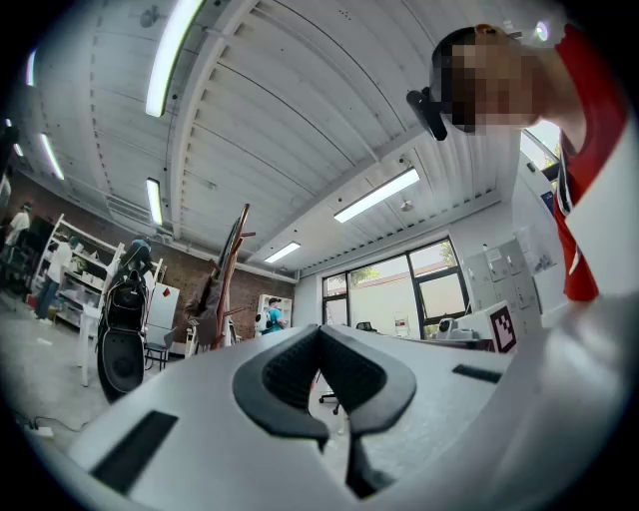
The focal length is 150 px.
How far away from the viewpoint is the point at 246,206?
2.575 ft

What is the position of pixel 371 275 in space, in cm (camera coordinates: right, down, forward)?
(128.8, 54.1, 360.2)

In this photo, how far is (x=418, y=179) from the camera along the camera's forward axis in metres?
1.48

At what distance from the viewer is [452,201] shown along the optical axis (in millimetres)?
2164

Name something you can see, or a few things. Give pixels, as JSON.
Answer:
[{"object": "stand", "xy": [233, 264]}]

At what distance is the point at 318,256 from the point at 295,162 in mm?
2799

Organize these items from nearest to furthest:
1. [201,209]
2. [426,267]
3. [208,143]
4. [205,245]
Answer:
[208,143], [201,209], [426,267], [205,245]

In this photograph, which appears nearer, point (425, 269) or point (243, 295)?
point (425, 269)

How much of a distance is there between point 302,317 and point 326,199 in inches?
149.55

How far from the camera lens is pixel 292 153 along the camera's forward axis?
63.25 inches

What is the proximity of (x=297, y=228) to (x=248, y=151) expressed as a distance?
5.531 ft

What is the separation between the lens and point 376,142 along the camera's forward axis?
1.46 m

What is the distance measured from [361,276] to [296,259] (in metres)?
1.94

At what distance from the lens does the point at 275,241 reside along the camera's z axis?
315.1cm

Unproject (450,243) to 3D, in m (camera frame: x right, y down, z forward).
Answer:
(2.702, -0.232, 2.536)

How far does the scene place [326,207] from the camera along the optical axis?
2.47 meters

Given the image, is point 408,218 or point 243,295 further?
point 243,295

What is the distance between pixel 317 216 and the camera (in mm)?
2675
